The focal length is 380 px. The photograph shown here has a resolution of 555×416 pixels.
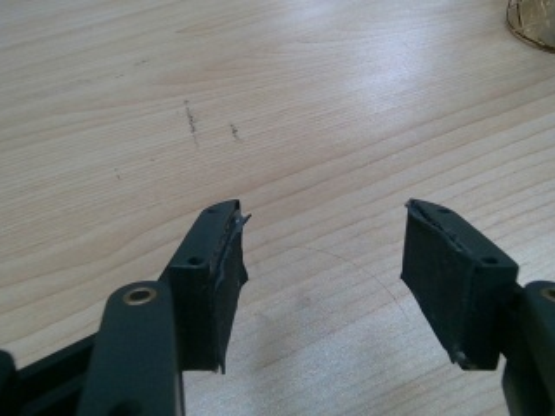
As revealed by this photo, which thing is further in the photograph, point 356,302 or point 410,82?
point 410,82

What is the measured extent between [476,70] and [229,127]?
144mm

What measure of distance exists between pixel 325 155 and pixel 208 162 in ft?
0.192

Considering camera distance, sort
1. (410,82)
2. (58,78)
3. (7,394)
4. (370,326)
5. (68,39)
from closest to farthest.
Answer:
(7,394), (370,326), (410,82), (58,78), (68,39)

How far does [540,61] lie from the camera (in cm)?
21.1

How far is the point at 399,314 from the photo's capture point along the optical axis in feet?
0.447

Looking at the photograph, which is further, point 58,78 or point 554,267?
point 58,78

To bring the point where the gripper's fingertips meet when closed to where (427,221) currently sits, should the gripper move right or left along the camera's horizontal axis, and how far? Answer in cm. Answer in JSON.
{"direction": "right", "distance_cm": 2.4}

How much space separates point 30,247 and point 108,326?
0.460ft

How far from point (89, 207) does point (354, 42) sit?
0.185 metres

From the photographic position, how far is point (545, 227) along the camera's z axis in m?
0.150

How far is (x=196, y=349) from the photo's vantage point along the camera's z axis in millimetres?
77

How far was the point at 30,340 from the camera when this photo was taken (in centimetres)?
14.7

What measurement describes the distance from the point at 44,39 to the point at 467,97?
0.974ft

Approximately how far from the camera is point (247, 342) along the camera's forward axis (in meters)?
0.137

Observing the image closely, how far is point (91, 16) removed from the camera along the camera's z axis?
11.66 inches

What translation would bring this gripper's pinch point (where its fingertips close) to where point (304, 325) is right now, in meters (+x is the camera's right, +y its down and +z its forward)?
(-0.002, 0.035, 0.025)

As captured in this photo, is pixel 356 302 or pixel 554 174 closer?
pixel 356 302

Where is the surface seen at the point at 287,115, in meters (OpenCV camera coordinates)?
(0.005, -0.051, 0.206)

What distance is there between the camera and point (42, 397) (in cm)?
6.2

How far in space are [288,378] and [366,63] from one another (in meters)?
0.183

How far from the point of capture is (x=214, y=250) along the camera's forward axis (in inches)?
3.10

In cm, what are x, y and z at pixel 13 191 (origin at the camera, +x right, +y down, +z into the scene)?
(-13.6, -0.8, 19.5)

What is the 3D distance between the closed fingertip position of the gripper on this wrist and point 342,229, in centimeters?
4.9

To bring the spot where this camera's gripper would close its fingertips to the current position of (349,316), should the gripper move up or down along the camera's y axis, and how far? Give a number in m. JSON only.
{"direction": "down", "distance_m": 0.032}

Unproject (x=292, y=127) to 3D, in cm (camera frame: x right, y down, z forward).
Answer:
(0.8, -4.3, 20.0)

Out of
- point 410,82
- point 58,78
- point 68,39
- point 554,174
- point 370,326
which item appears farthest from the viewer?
point 68,39
